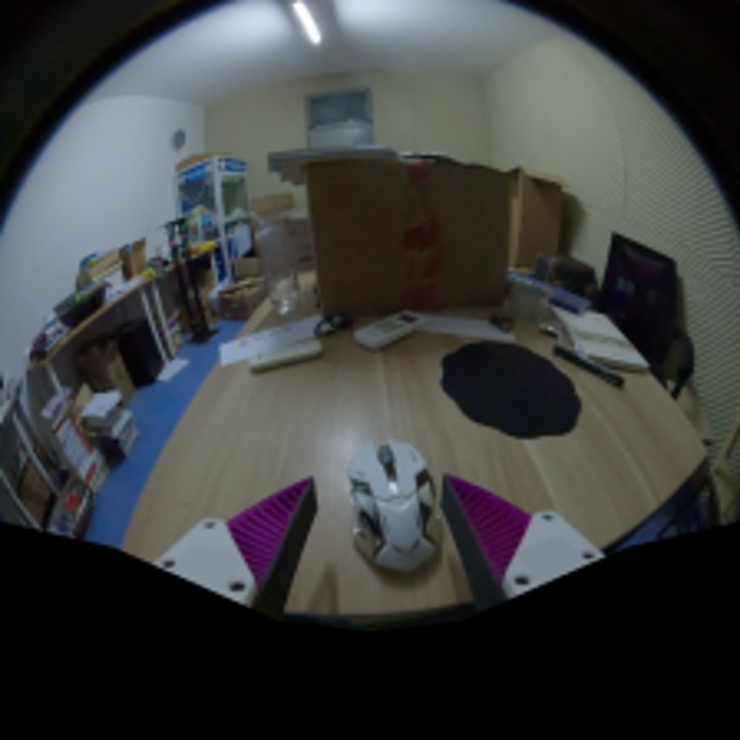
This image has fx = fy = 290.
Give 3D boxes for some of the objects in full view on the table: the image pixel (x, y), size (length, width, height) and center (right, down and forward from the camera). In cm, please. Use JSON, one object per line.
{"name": "white computer mouse", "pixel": [398, 520], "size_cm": [11.4, 6.6, 4.0], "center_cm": [1.8, 10.6, 21.2]}

